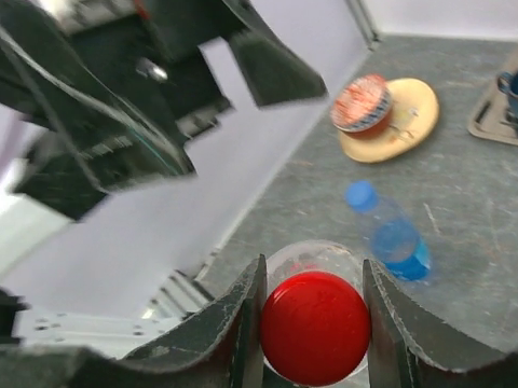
Prompt: Does the blue cap near (362, 197) have to shift right or left so it's in the horizontal middle of the photo?
Response: left

Prompt: In this gripper camera view, is the blue cap near (362, 197) narrow enough to fit between fingers that open to 1 centimetre? True or false?
Response: False

